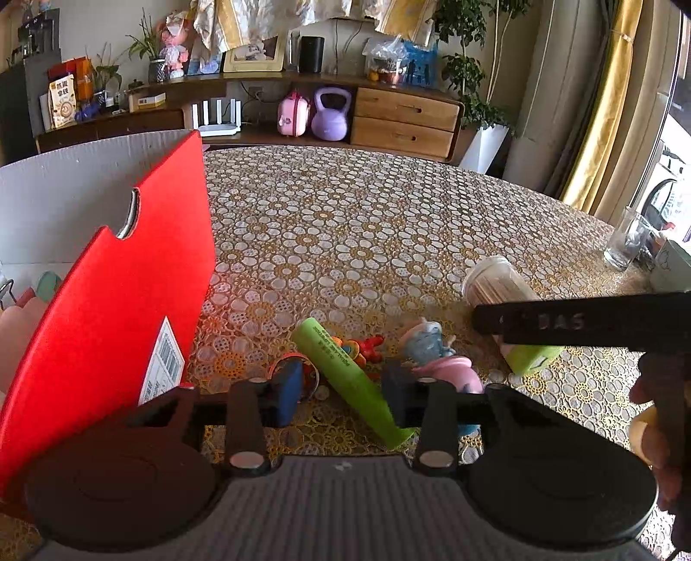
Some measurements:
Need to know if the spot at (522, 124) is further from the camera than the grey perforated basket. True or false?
I'd need a view that shows the grey perforated basket, and this one doesn't.
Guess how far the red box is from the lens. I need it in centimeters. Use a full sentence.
The camera sees the red box at a depth of 9 cm.
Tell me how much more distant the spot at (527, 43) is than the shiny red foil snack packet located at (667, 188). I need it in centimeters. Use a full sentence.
This image doesn't seem to have a shiny red foil snack packet in it.
